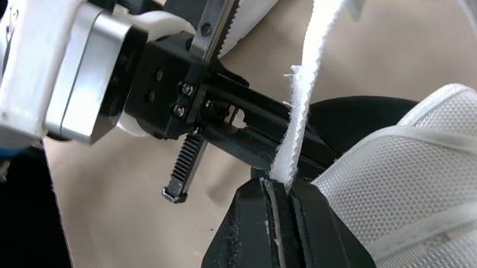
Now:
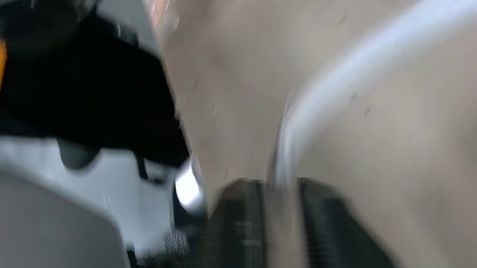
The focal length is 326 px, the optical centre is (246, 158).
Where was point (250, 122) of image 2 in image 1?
out of view
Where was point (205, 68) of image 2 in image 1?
[93, 255]
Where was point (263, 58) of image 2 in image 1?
[141, 253]
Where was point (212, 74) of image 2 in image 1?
[100, 263]
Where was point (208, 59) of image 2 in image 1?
[96, 246]
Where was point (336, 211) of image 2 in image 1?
on the gripper
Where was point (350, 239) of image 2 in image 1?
on the gripper
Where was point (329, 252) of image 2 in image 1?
on the gripper
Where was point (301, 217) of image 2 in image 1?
on the gripper
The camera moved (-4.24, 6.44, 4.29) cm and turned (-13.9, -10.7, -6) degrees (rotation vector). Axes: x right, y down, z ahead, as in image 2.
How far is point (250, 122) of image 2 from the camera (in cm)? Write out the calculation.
Match in image 1: out of view, so can't triangulate
Estimated depth ≈ 19.7 cm
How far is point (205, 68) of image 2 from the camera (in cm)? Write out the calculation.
Match in image 1: (93, 255)
Lens distortion: small
With the camera's turn undone = (93, 255) rotated by (13.9, 10.7, 6) degrees = (162, 158)
Parallax in y = 158 - 68 = 90 px
Pixels from centre = 158 - 158 = 0 px
Depth = (focal length × move down - pixels from centre × move ahead) / parallax = (326 × 6.44 - 0 × 4.29) / 90 = (2099.44 - 0) / 90 = 2099.44 / 90 = 23.3 cm
